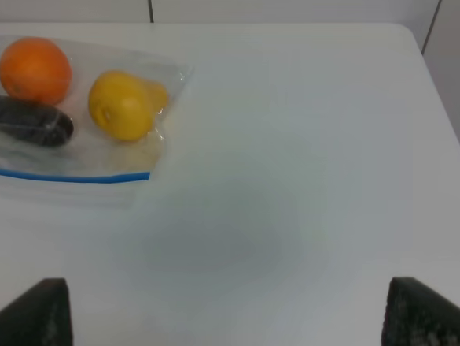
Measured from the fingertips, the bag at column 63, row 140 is 44 centimeters away.
